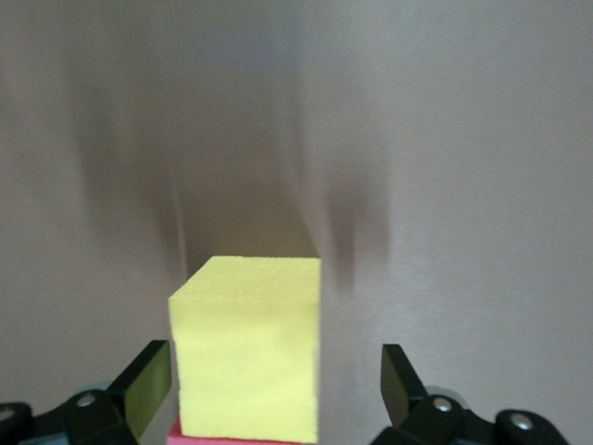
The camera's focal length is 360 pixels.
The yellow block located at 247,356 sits 138 millimetres from the camera.
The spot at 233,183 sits 187 millimetres from the camera.
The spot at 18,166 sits 193 millimetres from the camera.
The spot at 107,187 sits 192 millimetres from the camera.
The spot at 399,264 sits 190 millimetres from the camera.
